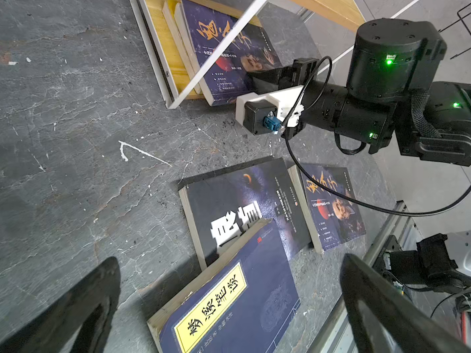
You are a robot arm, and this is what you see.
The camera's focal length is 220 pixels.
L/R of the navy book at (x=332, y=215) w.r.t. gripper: right
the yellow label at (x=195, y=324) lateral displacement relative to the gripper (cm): left 3.5
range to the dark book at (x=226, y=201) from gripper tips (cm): 20.9
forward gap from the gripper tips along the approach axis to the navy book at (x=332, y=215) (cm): 27.3
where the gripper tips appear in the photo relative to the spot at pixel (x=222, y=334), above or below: above
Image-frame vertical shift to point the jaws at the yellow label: down
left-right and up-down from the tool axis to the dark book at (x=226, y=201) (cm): left 0.7, then down 11.2
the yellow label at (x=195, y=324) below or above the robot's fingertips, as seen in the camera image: below
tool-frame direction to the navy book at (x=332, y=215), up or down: down
